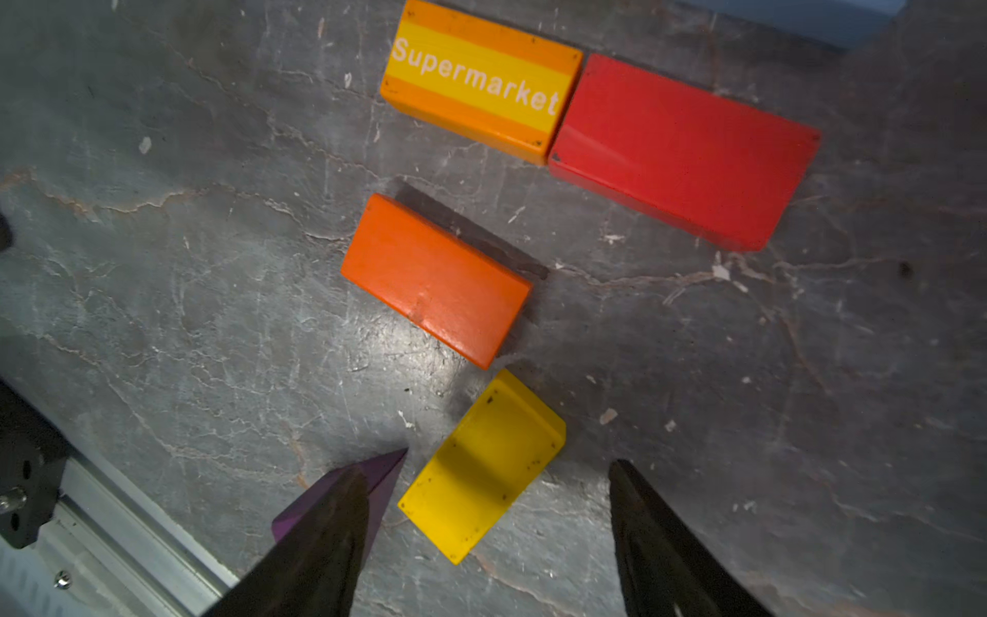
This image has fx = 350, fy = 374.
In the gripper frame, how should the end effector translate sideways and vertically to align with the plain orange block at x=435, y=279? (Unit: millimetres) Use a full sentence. To center the plain orange block at x=435, y=279 on the tool axis, the gripper moves 17 mm to the left and 44 mm up.
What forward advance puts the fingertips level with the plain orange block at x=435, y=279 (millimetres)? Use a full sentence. Counting only the direction the gripper points, the plain orange block at x=435, y=279 is ahead of the jaw tips by 38 mm.
